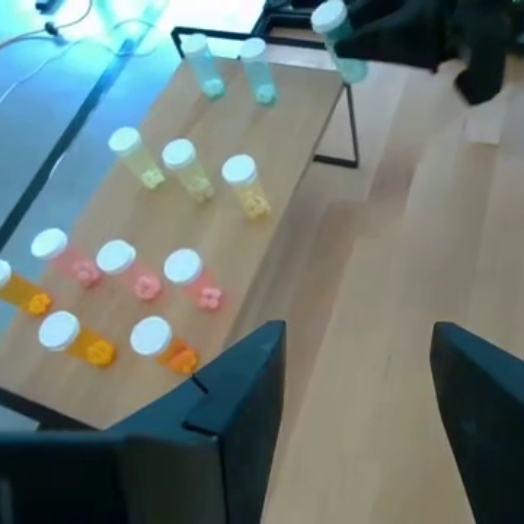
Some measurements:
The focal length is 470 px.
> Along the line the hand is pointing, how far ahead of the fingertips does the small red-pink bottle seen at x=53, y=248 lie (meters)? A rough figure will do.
0.25 m.
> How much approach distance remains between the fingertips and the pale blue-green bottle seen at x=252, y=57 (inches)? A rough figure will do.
15 in.
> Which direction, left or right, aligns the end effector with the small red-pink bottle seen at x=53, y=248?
Left.
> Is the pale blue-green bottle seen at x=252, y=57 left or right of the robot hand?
Left.
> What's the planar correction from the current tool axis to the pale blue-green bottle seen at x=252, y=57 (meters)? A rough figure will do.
0.07 m left, 0.09 m up.
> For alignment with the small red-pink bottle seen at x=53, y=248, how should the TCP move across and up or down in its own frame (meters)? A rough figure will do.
0.22 m left, 0.06 m down.
